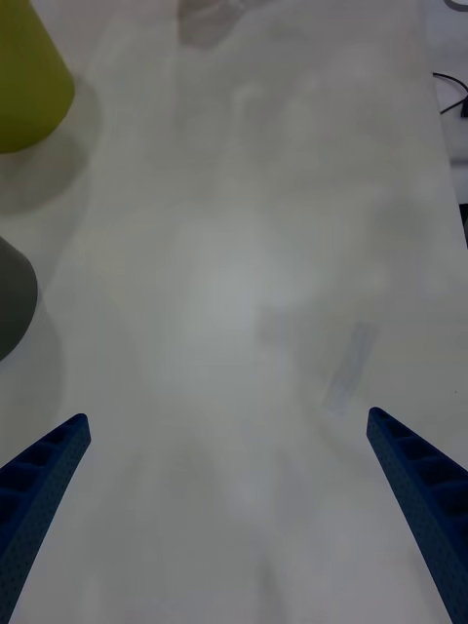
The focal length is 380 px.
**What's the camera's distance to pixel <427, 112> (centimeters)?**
39.7 centimeters

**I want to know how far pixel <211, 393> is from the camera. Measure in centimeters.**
35.0 centimeters

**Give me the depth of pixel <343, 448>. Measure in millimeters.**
314 millimeters

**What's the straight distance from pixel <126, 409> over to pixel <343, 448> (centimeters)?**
19.9 centimeters

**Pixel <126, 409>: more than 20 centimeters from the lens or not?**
Yep

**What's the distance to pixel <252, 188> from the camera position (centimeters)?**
41.1 centimeters

